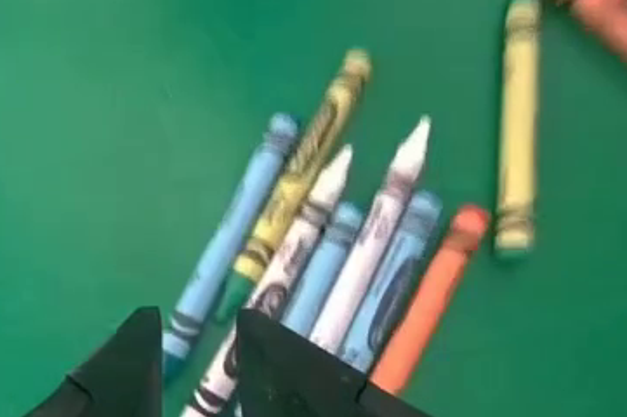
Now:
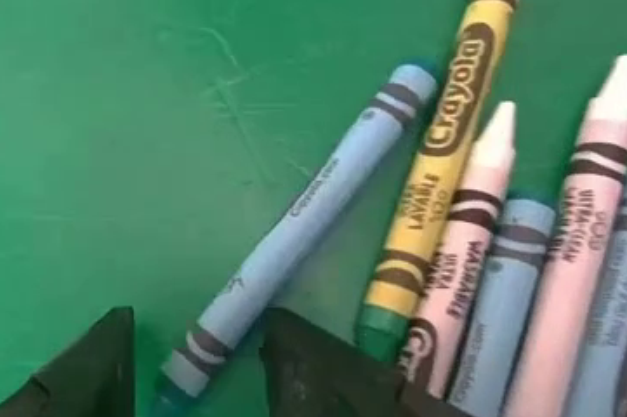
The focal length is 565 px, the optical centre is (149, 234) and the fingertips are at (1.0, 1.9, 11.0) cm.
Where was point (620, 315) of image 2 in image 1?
[383, 279]
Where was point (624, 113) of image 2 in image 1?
[413, 161]
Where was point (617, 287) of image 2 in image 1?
[384, 263]
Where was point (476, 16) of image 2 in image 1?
[331, 96]
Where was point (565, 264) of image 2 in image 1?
[359, 248]
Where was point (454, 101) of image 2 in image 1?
[307, 149]
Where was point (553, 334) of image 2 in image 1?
[347, 289]
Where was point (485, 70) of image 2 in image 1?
[328, 131]
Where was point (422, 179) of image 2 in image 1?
[279, 195]
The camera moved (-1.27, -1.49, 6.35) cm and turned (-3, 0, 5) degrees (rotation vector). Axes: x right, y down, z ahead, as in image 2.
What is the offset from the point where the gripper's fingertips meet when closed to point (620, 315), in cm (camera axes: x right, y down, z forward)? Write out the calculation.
Same point in image 1: (383, 279)
Lens distortion: small
With the camera's turn undone = (383, 279) rotated by (3, 0, -5) degrees = (384, 229)
Parallax in x = 384 - 620 = -236 px
Pixels from centre = 384 - 149 = 235 px
Depth = (focal length · move right - pixels from centre · move ahead) / parallax = (565 · (-1.27) - 235 · 6.35) / (-236) = (-717.55 - 1492.25) / (-236) = -2209.8 / (-236) = 9.4 cm
Right of the camera = (x - centre x) · depth / focal length = (620 - 149) · 9.4 / 565 = 7.8 cm
Down from the camera = (y - centre y) · depth / focal length = (315 - 234) · 9.4 / 565 = 1.3 cm
Offset = (right, down, depth) - fingertips = (7.8, 1.3, 9.4) - (1.0, 1.9, 11.0) = (6.8, -0.6, -1.6) cm
Would closing now pinch that exact spot? no
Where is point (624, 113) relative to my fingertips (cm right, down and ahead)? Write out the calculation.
Same point in image 1: (413, 161)
Lens distortion: small
With the camera's turn undone = (413, 161) rotated by (3, 0, -5) degrees = (407, 108)
Parallax in x = 407 - 624 = -217 px
Pixels from centre = 407 - 149 = 258 px
Depth = (focal length · move right - pixels from centre · move ahead) / parallax = (565 · (-1.27) - 258 · 6.35) / (-217) = (-717.55 - 1638.3) / (-217) = -2355.85 / (-217) = 10.9 cm
Right of the camera ≈ 9.3 cm
Down from the camera ≈ -2.4 cm
Offset = (right, down, depth) - fingertips = (9.3, -2.4, 10.9) - (1.0, 1.9, 11.0) = (8.3, -4.3, -0.1) cm
Would closing now pinch that exact spot? no
